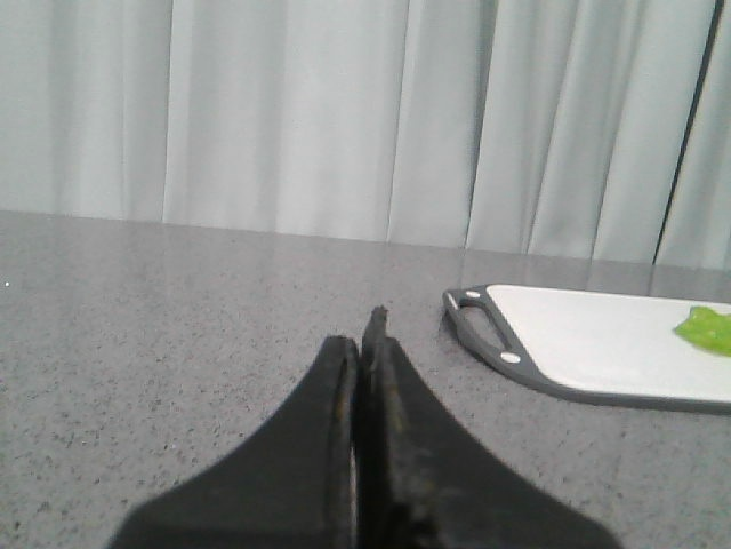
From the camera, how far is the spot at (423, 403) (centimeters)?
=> 9.2 cm.
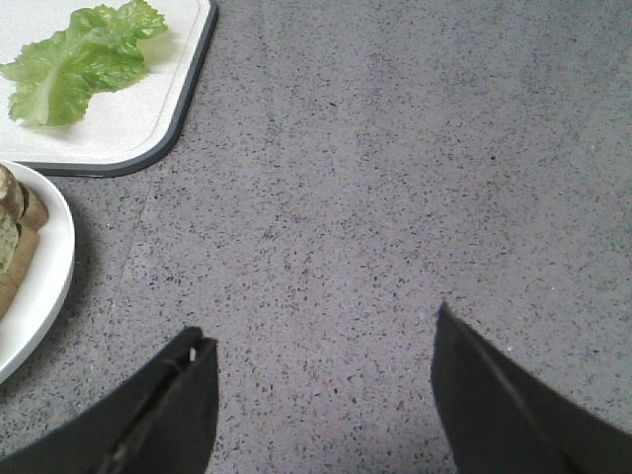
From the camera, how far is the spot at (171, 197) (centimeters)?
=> 32.7 cm.
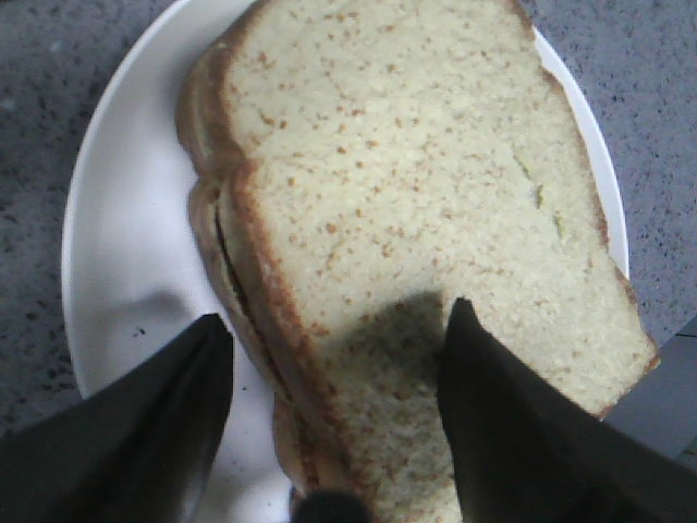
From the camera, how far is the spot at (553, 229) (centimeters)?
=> 15.3 cm.
